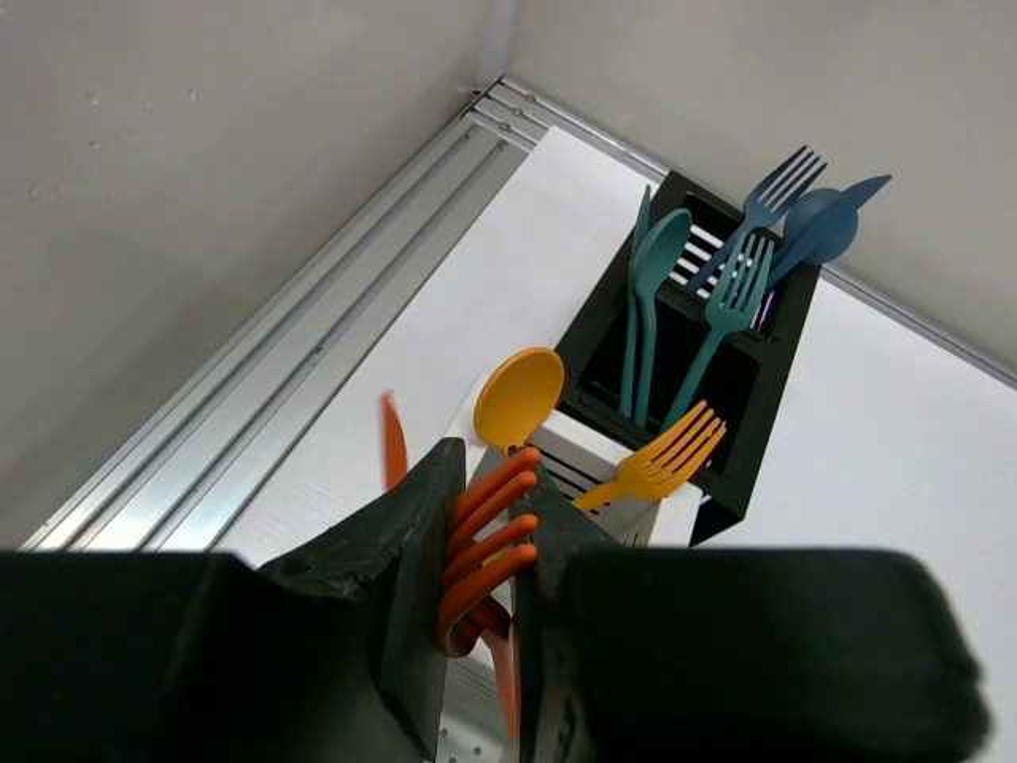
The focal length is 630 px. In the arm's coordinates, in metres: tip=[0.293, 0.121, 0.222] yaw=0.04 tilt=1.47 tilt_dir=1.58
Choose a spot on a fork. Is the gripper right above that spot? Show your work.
Fork: at (768, 202)
Spot straight below the gripper: (378, 641)
Offset right in the picture ≈ 0.176 m
Offset up in the picture ≈ 0.216 m
Picture right, in the arm's axes = (cos(yaw), sin(yaw)) = (cos(0.04), sin(0.04)) = (0.999, 0.040)
Picture up, in the arm's axes = (-sin(yaw), cos(yaw)) = (-0.040, 0.999)
Move = offset right × picture right + offset up × picture up = 0.176 × (0.999, 0.040) + 0.216 × (-0.040, 0.999) = (0.167, 0.223) m
New position = tip + move = (0.293, 0.121) + (0.167, 0.223) = (0.460, 0.344) m
Distance to move = √(0.167² + 0.223²) = 0.279 m
Lined up (within 0.02 m)? 0.279 ≥ 0.02, so no
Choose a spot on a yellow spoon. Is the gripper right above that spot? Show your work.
Yellow spoon: at (520, 393)
Spot straight below the gripper: (378, 641)
Offset right in the picture ≈ 0.026 m
Offset up in the picture ≈ 0.059 m
Picture right, in the arm's axes = (cos(yaw), sin(yaw)) = (cos(0.04), sin(0.04)) = (0.999, 0.040)
Picture up, in the arm's axes = (-sin(yaw), cos(yaw)) = (-0.040, 0.999)
Move = offset right × picture right + offset up × picture up = 0.026 × (0.999, 0.040) + 0.059 × (-0.040, 0.999) = (0.024, 0.060) m
New position = tip + move = (0.293, 0.121) + (0.024, 0.060) = (0.317, 0.181) m
Distance to move = √(0.024² + 0.060²) = 0.065 m
Lined up (within 0.02 m)? 0.065 ≥ 0.02, so no
